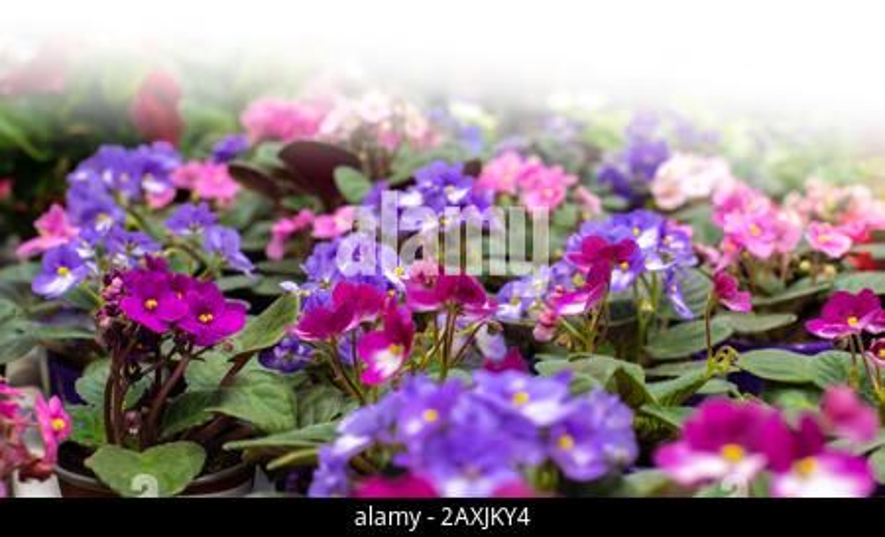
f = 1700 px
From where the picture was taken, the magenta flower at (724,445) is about 66.1 centimeters away.
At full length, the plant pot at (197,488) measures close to 10.3 centimeters.
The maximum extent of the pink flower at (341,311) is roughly 4.7 centimeters.
